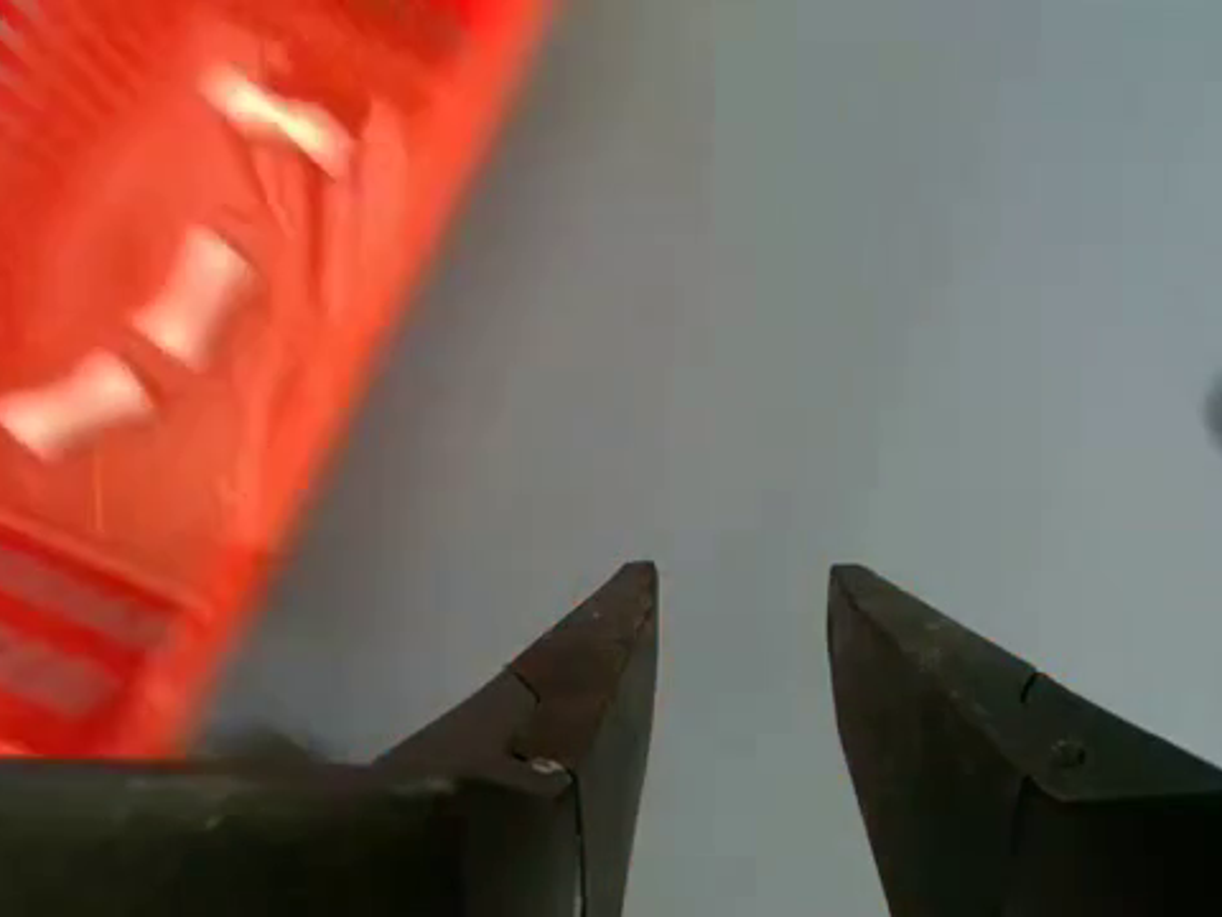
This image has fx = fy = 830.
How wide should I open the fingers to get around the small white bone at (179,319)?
approx. 1.4cm

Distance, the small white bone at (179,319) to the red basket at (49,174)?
approx. 4.0cm

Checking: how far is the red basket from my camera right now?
approx. 16.7cm

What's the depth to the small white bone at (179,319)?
approx. 16.8cm

